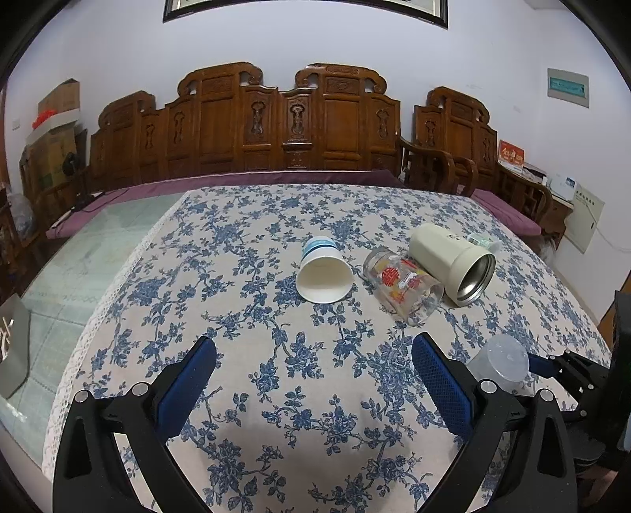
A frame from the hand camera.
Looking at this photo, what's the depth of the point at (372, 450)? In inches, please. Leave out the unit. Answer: 7
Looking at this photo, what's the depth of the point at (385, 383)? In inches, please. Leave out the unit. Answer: 9
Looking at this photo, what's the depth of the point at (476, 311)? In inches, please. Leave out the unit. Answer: 12
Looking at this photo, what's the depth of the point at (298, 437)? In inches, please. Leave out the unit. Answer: 7
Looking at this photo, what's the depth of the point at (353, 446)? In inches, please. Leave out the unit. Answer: 7
